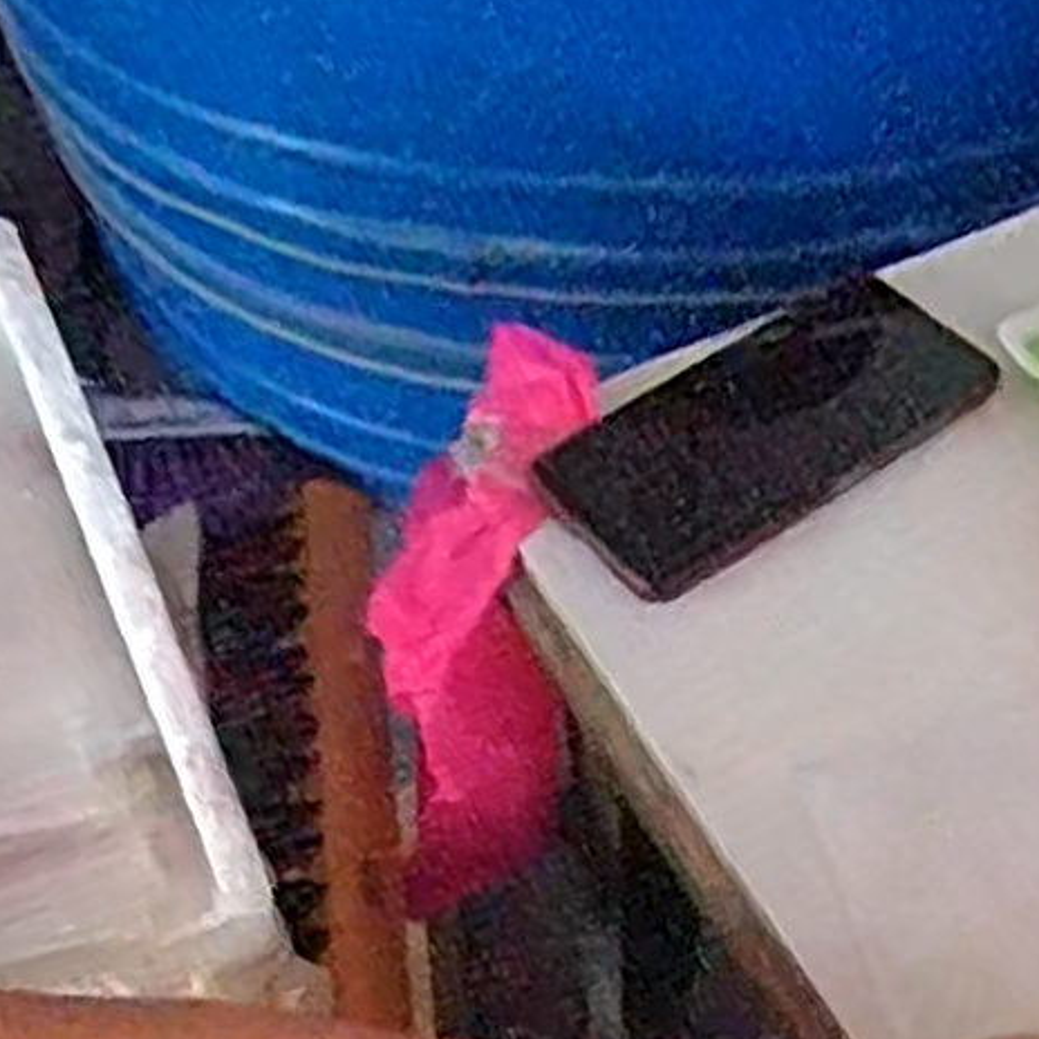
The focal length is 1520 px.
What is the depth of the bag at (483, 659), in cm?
59.9
